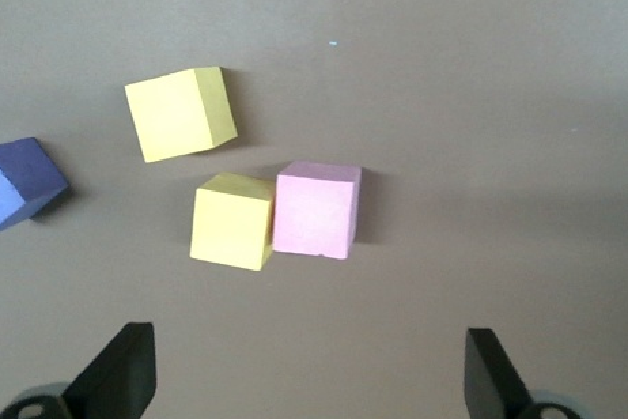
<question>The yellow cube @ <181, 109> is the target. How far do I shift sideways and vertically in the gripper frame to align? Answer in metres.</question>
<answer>left: 0.117, then up: 0.076</answer>
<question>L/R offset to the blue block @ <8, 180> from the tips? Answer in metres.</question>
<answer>left: 0.275</answer>
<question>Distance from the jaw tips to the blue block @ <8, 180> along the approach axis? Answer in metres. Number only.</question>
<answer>0.282</answer>
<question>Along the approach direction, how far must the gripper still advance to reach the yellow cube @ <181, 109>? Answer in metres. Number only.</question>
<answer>0.255</answer>
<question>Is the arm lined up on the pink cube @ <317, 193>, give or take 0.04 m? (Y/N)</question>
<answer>Y</answer>
